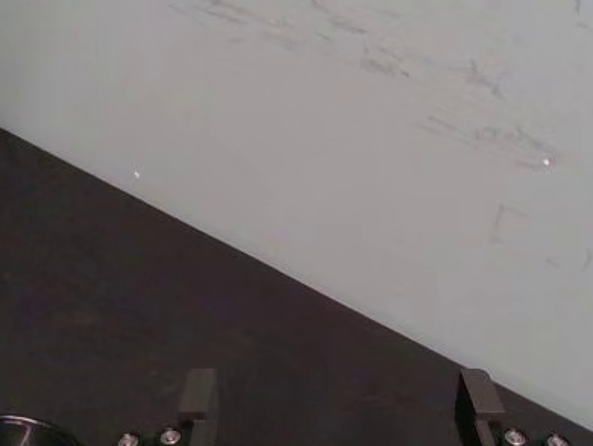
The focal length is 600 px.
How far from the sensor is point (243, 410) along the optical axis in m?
0.33

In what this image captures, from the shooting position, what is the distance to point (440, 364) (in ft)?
1.41

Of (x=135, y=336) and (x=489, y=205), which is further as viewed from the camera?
(x=489, y=205)

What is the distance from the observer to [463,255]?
0.42 metres

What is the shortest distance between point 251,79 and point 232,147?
0.177 feet

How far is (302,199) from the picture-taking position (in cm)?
44.8

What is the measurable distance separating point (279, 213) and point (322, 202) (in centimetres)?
3.5

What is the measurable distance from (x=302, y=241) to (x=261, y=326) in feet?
0.29

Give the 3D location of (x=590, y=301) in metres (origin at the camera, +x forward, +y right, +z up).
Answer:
(0.407, 0.204, -0.054)

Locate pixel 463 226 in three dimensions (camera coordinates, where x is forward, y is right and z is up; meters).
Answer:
(0.417, 0.118, -0.003)

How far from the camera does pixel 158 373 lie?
0.33 m

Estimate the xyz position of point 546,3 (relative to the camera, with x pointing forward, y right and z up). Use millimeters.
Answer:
(351, 151, 133)

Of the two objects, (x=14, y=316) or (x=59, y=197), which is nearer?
(x=14, y=316)

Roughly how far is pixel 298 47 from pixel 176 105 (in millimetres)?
106

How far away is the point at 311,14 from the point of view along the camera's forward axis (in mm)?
397

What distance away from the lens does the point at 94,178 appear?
479 millimetres

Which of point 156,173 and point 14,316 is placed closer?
point 14,316

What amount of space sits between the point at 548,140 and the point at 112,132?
324mm

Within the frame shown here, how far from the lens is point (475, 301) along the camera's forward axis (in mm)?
434

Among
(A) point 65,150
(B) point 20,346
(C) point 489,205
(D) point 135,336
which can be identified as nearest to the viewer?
(B) point 20,346

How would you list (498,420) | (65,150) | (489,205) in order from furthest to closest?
(65,150), (489,205), (498,420)

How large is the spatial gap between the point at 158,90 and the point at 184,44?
41 millimetres

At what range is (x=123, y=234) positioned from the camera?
1.414 ft
